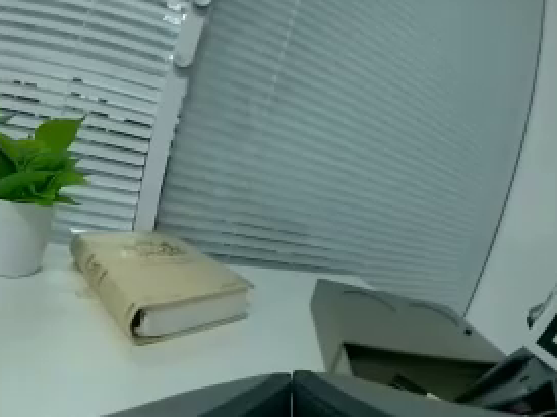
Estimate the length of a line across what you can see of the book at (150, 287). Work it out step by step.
Actual span ≈ 17.7 cm
Endpoints: (92, 287), (249, 287)
Span in the image = 249 - 92 = 157 px
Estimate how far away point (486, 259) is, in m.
1.00
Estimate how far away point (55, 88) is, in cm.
36.2
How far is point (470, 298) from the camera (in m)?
1.02
